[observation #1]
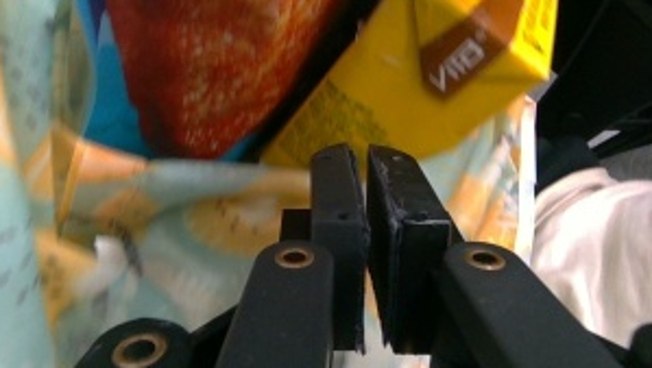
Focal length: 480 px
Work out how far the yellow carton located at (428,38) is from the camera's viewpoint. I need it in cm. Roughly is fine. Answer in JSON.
{"result_cm": 11}

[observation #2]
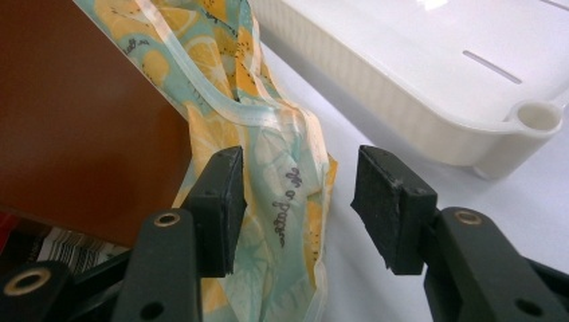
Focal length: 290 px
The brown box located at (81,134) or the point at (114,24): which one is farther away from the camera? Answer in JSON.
{"result": "point at (114,24)"}

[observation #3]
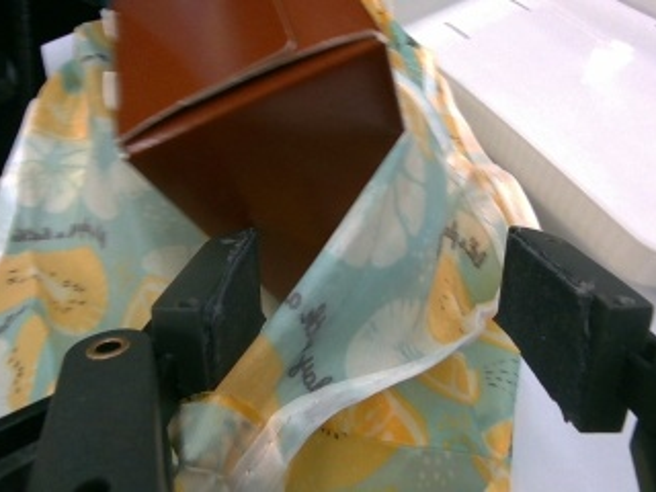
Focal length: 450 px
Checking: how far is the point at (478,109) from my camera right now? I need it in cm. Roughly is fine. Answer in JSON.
{"result_cm": 28}

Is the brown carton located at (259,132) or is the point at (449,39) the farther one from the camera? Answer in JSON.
{"result": "point at (449,39)"}

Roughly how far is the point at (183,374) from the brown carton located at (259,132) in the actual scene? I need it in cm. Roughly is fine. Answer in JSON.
{"result_cm": 5}

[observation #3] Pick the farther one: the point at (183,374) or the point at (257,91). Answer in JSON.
{"result": "point at (257,91)"}

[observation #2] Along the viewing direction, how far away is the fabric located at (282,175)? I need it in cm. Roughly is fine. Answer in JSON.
{"result_cm": 9}

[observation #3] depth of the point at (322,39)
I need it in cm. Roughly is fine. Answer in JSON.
{"result_cm": 9}

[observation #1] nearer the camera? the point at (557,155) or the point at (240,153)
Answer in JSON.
{"result": "point at (240,153)"}

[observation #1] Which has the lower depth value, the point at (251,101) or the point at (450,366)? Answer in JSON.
{"result": "point at (450,366)"}

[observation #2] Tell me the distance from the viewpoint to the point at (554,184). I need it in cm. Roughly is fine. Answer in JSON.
{"result_cm": 13}

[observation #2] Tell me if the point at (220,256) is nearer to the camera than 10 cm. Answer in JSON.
{"result": true}

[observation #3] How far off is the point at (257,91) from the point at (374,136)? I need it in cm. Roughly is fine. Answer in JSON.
{"result_cm": 3}

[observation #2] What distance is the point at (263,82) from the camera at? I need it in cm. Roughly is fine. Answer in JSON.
{"result_cm": 15}

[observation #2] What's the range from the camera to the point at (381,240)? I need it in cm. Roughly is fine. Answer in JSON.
{"result_cm": 8}

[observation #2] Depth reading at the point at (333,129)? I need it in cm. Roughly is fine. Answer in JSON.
{"result_cm": 17}

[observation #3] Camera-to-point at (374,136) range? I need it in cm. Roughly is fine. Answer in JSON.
{"result_cm": 9}

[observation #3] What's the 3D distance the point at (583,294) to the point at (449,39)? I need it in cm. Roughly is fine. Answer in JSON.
{"result_cm": 36}

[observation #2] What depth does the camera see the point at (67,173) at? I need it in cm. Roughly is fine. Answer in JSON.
{"result_cm": 7}

